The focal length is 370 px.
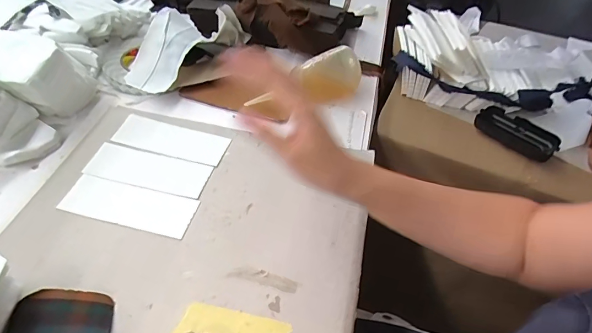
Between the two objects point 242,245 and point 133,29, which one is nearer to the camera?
point 242,245

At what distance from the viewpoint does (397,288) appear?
762mm

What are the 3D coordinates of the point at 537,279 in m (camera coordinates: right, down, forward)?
(0.234, 0.109, 0.360)

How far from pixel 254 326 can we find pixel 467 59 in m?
0.481

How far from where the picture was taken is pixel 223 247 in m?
0.391

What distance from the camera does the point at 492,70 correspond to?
611mm

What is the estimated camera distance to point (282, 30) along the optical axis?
59.7cm

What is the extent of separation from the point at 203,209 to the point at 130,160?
0.401 ft

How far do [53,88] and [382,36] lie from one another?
569 mm

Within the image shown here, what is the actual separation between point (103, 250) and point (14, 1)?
460mm

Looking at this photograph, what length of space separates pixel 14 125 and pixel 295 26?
15.99 inches

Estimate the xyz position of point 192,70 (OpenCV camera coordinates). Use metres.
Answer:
(-0.158, -0.146, 0.565)

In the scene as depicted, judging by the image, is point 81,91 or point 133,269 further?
point 81,91

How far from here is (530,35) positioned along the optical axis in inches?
29.64

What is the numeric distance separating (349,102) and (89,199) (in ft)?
1.182

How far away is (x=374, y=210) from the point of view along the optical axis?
37.7cm

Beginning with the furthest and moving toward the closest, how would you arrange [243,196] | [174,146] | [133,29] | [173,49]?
[133,29], [173,49], [174,146], [243,196]

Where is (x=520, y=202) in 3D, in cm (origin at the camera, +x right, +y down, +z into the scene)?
(23.4, 3.8, 38.7)

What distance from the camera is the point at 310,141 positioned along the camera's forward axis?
12.87 inches

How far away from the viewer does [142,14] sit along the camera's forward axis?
0.671 m

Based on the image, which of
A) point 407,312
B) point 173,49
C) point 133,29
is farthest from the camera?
point 407,312

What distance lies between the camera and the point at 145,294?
0.353m

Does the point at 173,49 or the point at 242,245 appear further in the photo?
the point at 173,49
